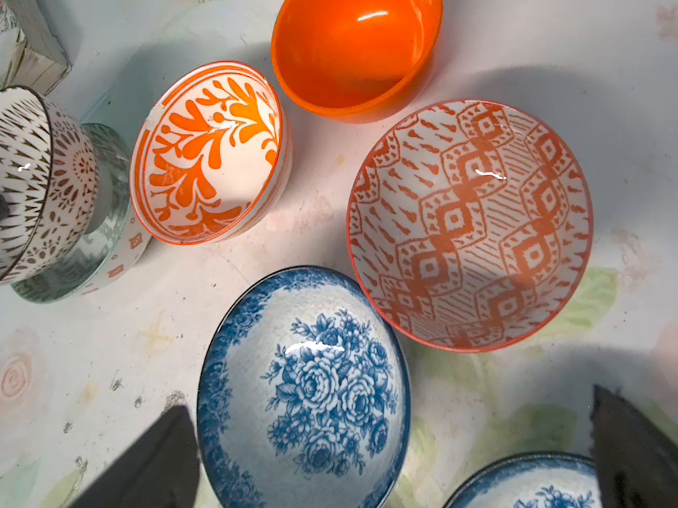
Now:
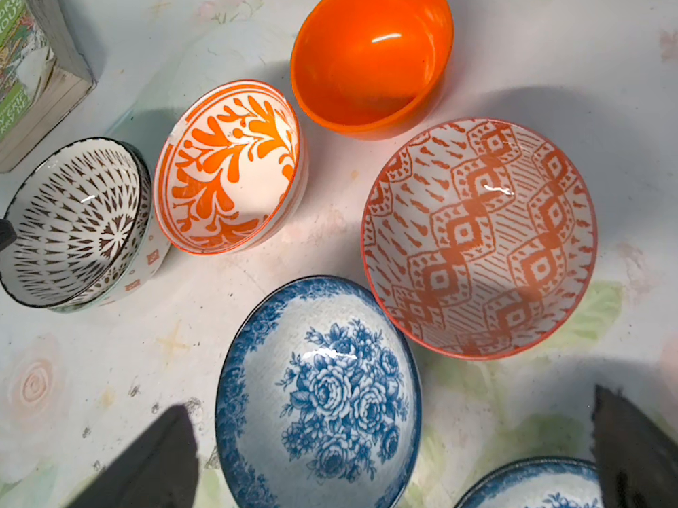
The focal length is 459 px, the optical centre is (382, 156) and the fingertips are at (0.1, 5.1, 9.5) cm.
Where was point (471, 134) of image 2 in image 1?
[461, 116]
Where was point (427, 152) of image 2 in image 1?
[415, 135]
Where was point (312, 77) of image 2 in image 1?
[295, 58]
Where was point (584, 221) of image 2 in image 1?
[579, 207]
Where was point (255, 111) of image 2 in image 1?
[235, 93]
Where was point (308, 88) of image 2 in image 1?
[291, 69]
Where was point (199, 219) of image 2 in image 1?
[179, 208]
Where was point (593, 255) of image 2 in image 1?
[589, 242]
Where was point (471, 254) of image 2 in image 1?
[461, 241]
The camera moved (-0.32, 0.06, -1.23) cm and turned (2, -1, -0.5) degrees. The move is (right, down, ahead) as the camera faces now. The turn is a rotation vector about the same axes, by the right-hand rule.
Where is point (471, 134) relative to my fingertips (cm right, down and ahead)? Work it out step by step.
Match in image 1: (461, 116)
Lens distortion: small
With the camera's turn undone = (461, 116) rotated by (-2, 1, 0.5) degrees = (469, 133)
Parallax in x = 469 - 471 = -2 px, too small to triangulate
Depth ≈ 26.1 cm
Right of the camera = (x - centre x) * depth / focal length = (471 - 382) * 26.1 / 459 = 5.1 cm
Down from the camera = (y - centre y) * depth / focal length = (134 - 156) * 26.1 / 459 = -1.3 cm
From the fingertips = (right, down, depth) - fingertips = (5.1, -1.3, 26.1) - (0.1, 5.1, 9.5) = (5.0, -6.4, 16.6) cm
Between the fingers? no
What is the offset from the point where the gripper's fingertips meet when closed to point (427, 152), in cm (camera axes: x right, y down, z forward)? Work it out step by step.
Match in image 1: (415, 135)
Lens distortion: small
With the camera's turn undone = (415, 135) rotated by (-2, 1, 0.5) degrees = (423, 151)
Parallax in x = 423 - 427 = -4 px, too small to triangulate
Depth ≈ 26.7 cm
Right of the camera = (x - centre x) * depth / focal length = (427 - 382) * 26.7 / 459 = 2.6 cm
Down from the camera = (y - centre y) * depth / focal length = (152 - 156) * 26.7 / 459 = -0.2 cm
From the fingertips = (right, down, depth) - fingertips = (2.6, -0.2, 26.7) - (0.1, 5.1, 9.5) = (2.5, -5.3, 17.2) cm
Between the fingers? no
